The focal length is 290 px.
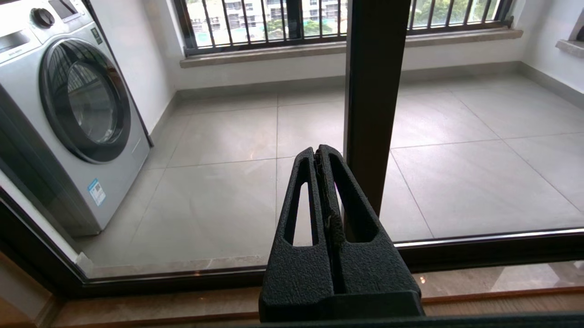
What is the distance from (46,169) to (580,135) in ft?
7.720

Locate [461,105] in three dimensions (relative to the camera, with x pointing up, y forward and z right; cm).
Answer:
(35.3, 172.7, 100.5)

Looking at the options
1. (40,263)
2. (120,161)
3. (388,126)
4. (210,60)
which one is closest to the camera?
(388,126)

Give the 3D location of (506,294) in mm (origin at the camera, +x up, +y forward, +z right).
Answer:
(-418, 921, 689)

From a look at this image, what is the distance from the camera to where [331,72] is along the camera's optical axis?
6.620 ft

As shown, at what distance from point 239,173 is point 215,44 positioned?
108.2 centimetres

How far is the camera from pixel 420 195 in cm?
124.8

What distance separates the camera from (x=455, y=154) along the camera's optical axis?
141.8 cm

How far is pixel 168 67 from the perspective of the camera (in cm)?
190.4

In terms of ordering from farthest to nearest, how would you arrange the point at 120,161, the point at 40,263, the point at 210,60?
the point at 210,60 > the point at 120,161 > the point at 40,263

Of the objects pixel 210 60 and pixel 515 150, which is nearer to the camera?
pixel 515 150

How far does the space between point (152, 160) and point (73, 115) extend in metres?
0.567

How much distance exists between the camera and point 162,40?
182.8 cm

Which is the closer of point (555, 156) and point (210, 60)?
point (555, 156)

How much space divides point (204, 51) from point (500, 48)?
201.2 centimetres

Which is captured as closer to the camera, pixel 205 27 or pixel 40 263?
pixel 40 263

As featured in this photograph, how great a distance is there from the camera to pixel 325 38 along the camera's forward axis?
80.27 inches

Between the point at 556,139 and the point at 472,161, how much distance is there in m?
0.498

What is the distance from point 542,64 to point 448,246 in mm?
1723

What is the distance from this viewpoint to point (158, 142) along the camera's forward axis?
167.4cm

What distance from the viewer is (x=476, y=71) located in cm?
201.1

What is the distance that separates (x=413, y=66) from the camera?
2004 millimetres

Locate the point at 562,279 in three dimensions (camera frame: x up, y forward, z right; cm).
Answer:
(-38.2, 94.7, 89.3)
